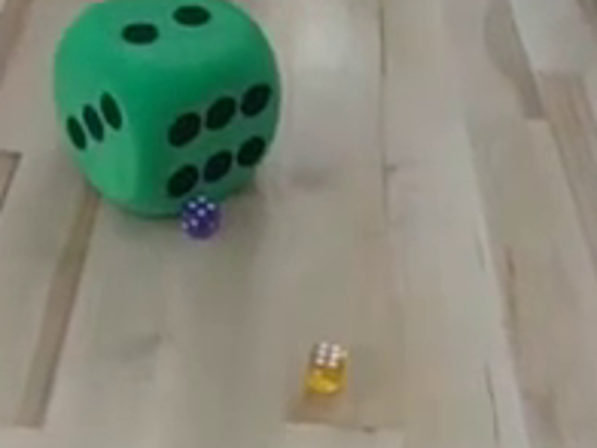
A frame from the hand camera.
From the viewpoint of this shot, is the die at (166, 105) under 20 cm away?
No.
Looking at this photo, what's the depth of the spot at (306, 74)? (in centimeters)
Around 54.4 cm.
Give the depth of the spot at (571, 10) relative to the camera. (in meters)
Around 0.623 m.
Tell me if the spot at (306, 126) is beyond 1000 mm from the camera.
No.
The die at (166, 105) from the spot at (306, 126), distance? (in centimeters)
Around 12.8 cm.
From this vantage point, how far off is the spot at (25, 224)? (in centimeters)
Around 43.6 cm.
